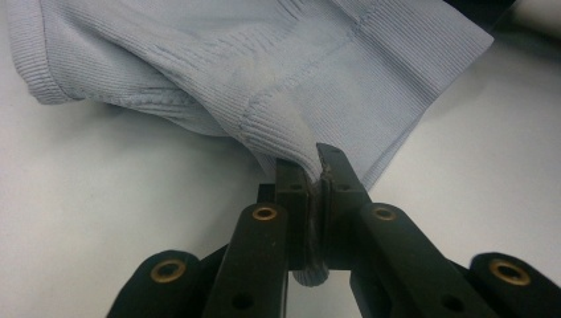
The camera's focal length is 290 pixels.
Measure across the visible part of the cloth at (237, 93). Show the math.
Actual size: about 18.6 cm
Opposite edges: (32, 93), (439, 93)
Size in the image = 439 - 32 = 407 px
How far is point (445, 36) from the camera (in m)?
0.153
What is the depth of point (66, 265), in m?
0.117
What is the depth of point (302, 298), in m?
0.116
